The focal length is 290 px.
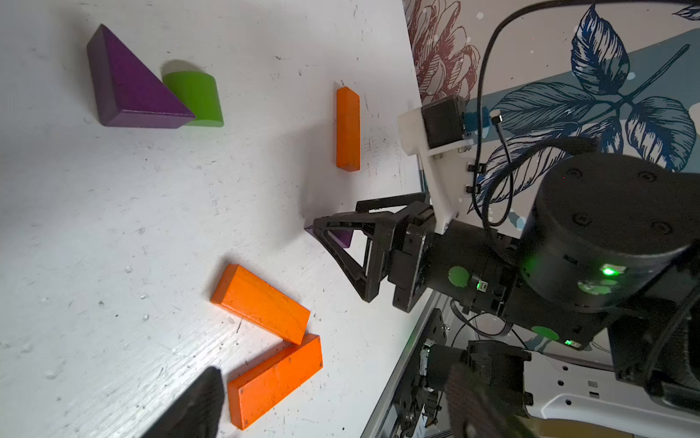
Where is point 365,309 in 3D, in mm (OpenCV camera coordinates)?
(17, 105, 368)

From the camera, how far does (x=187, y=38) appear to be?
7.80 inches

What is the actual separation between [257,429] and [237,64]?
27.5 centimetres

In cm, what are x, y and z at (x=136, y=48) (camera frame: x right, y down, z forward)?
(-13.3, -9.9, 17.2)

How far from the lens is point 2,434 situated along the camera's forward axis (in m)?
0.121

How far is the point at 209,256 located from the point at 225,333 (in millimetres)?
55

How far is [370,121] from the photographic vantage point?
0.410 m

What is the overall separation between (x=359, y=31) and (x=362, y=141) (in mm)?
145

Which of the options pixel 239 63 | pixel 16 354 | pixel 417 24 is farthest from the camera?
pixel 417 24

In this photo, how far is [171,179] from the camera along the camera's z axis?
184 millimetres

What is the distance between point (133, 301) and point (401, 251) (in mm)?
175

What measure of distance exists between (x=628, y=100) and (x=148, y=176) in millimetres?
641

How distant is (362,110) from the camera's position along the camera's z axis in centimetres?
39.5

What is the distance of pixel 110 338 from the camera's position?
6.10 inches

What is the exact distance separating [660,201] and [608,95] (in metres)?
0.469

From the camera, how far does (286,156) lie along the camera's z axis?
271 millimetres

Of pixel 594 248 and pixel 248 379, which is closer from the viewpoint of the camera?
pixel 594 248

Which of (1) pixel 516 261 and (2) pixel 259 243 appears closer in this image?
(1) pixel 516 261

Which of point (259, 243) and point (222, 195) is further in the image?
point (259, 243)

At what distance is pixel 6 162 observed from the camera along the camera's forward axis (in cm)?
12.5

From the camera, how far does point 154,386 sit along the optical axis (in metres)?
0.171

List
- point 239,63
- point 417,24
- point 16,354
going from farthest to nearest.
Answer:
point 417,24, point 239,63, point 16,354

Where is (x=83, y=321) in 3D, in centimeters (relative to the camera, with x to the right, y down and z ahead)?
(-14.0, 5.0, 14.6)
